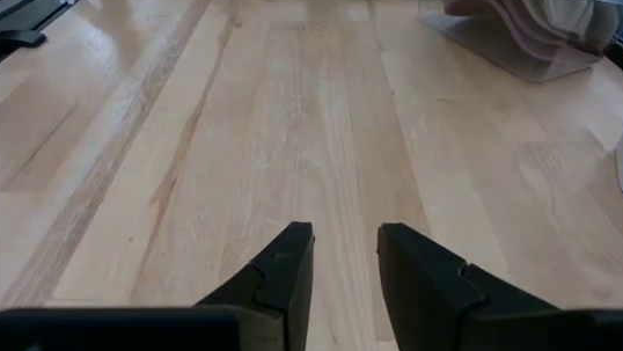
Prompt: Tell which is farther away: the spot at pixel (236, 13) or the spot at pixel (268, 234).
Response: spot at pixel (236, 13)

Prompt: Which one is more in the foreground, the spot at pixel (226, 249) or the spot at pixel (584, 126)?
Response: spot at pixel (226, 249)

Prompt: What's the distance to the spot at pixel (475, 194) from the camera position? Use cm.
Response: 29

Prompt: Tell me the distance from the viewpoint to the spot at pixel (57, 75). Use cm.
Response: 37

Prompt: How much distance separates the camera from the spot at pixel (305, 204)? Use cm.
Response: 27

